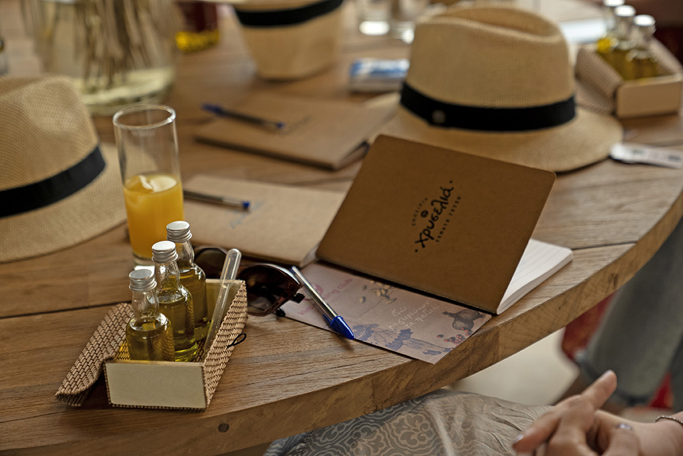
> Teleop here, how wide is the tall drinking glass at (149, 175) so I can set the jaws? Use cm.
I'd put it at 5.7 cm.
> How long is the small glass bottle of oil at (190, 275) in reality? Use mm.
103 mm.
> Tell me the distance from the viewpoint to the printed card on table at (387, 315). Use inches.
37.0 in, roughly.
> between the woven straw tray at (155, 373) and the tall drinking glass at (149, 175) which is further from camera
That would be the tall drinking glass.
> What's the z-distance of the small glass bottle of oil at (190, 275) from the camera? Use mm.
Its depth is about 875 mm.
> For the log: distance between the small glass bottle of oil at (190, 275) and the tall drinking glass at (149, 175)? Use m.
approx 0.187 m
